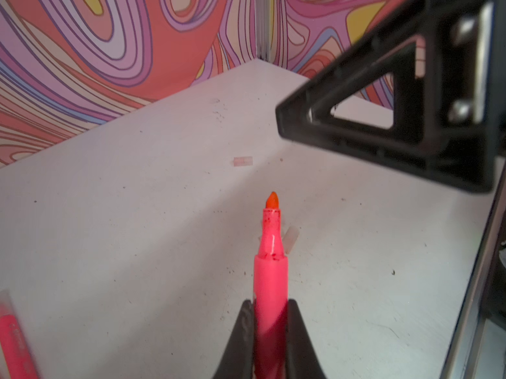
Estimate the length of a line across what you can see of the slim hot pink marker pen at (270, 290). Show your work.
Physical size ≈ 1.3 cm
Endpoints: (253, 290), (287, 290)
Size in pixels = 287 - 253 = 34 px
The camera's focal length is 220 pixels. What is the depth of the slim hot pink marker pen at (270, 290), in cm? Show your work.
Distance = focal length * physical size / size in pixels = 220 * 1.3 / 34 = 8.4 cm
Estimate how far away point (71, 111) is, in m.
0.483
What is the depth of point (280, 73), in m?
0.667
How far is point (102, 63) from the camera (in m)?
0.484
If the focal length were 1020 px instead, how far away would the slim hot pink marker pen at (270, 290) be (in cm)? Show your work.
Distance = focal length * physical size / size in pixels = 1020 * 1.3 / 34 = 39.0 cm
